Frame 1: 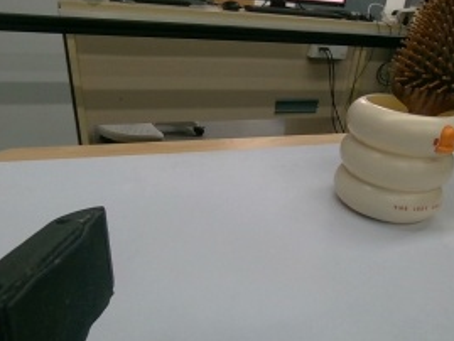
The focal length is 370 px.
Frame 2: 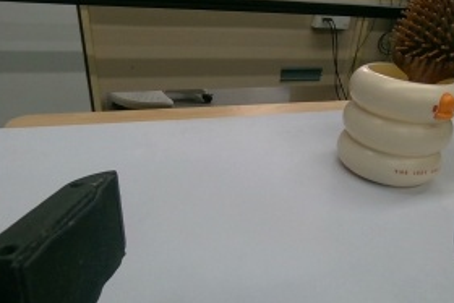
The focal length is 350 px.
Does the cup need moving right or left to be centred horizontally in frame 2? Left
